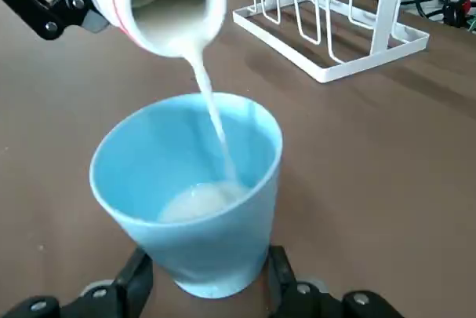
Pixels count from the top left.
- Gripper-to-blue ceramic cup at (189, 202) alignment offset, please.
- Left: 1.4 cm, up: 2.2 cm.
- How much more must the gripper move forward for its fingers to be level with the blue ceramic cup at (189, 202)?
- 1.8 cm.
